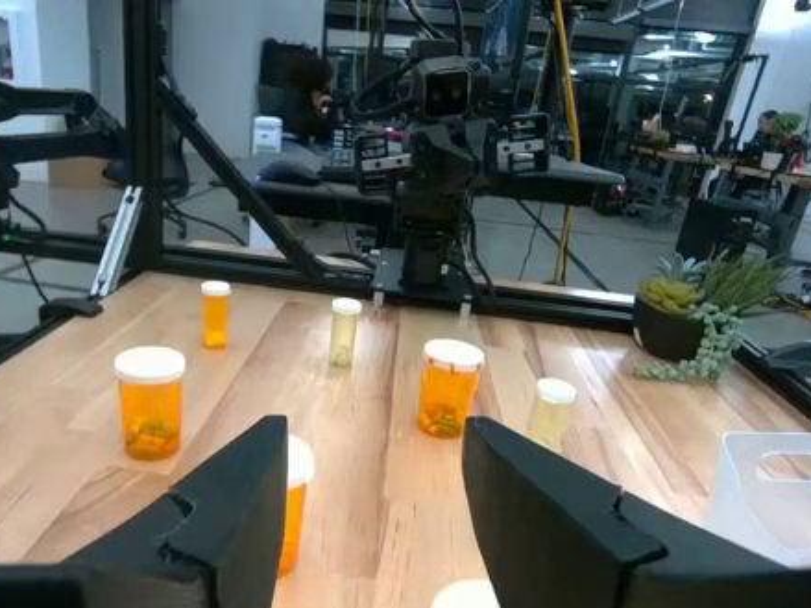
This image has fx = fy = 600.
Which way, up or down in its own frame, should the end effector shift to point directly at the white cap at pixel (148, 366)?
Down.

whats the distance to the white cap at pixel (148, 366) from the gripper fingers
29.9 cm.

